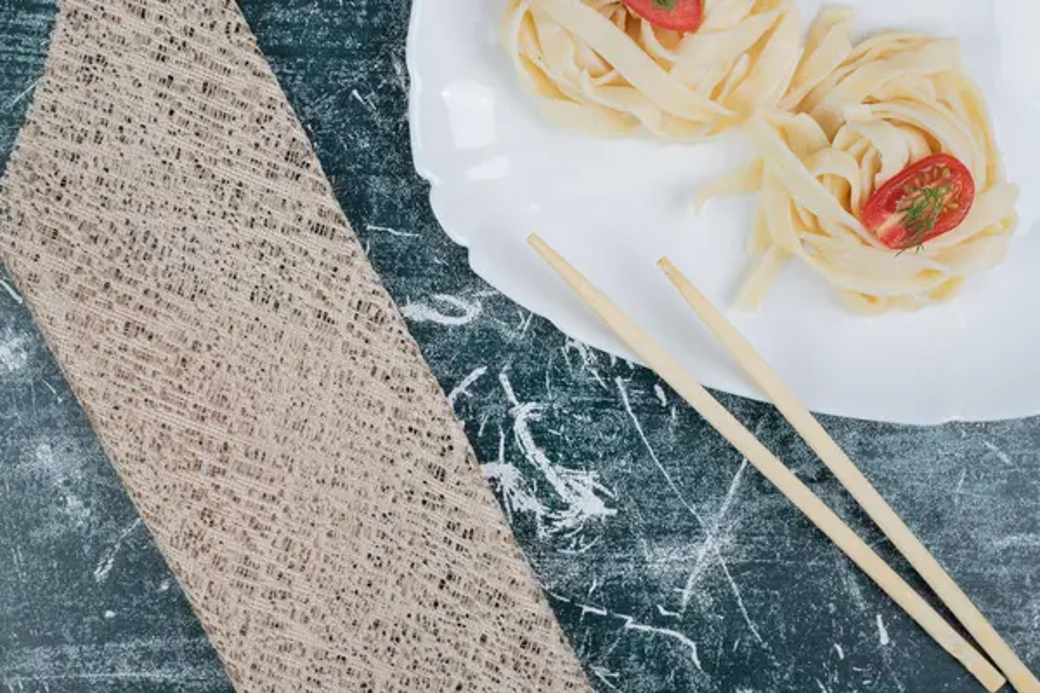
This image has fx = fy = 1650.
<question>Range to the sliced cherry tomato near <921, 203>, in meters? Just the number.</question>
<answer>0.523</answer>
<question>Range to the cooked tagliatelle pasta near <877, 175>, in meters? Just the number.</question>
<answer>0.535</answer>
<question>Range to the spot at <708, 45>, in meters? Just the number.</question>
<answer>0.533</answer>
<question>Range to the spot at <210, 316>, in meters? Just the number.</question>
<answer>0.552</answer>
<question>Range to the spot at <513, 94>, in meters? Just the number.</question>
<answer>0.552</answer>
